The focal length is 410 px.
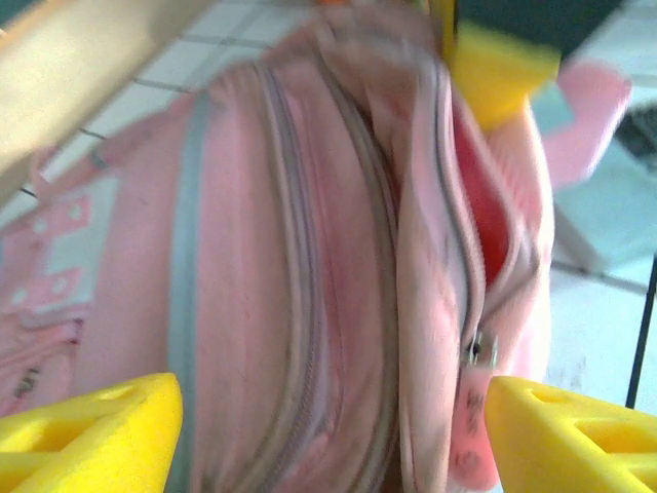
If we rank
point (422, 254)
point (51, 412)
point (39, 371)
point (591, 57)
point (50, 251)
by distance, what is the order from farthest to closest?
point (591, 57) > point (50, 251) > point (39, 371) > point (422, 254) > point (51, 412)

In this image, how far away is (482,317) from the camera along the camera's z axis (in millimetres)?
112

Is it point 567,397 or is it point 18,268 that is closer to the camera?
point 567,397

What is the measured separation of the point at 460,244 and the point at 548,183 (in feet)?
0.153

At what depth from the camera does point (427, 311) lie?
0.337 feet

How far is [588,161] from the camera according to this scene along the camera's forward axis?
0.576ft

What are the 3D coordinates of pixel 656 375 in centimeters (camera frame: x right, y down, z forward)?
(18.3, 7.0, 22.3)

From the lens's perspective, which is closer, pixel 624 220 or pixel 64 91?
pixel 624 220

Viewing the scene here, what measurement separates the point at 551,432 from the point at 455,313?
0.038 m

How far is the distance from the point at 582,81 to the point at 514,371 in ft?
0.427

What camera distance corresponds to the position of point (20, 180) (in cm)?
48.7

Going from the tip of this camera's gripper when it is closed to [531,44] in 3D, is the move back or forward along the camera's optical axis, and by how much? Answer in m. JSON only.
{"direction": "forward", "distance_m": 0.024}

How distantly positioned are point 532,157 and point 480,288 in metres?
0.053

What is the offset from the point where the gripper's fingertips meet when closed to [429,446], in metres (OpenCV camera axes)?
(0.024, 0.015, 0.007)

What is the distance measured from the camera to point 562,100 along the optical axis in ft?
0.562

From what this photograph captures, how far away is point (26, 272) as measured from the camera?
28.1 centimetres

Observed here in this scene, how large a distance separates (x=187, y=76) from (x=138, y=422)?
0.534 meters

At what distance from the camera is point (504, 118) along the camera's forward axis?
5.47 inches

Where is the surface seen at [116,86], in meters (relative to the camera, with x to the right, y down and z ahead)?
(-0.289, -0.223, 0.554)

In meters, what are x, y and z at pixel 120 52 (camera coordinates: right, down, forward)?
(-0.285, -0.271, 0.556)

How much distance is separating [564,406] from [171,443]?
0.081 m

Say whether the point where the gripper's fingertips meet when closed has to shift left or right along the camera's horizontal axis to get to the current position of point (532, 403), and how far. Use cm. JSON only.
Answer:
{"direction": "right", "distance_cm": 3.8}

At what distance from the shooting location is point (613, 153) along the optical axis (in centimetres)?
27.9

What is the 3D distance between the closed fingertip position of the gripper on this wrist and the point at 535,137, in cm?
10.5

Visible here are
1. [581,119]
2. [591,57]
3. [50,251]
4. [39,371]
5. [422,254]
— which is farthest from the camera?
[591,57]

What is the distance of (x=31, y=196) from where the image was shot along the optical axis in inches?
18.05
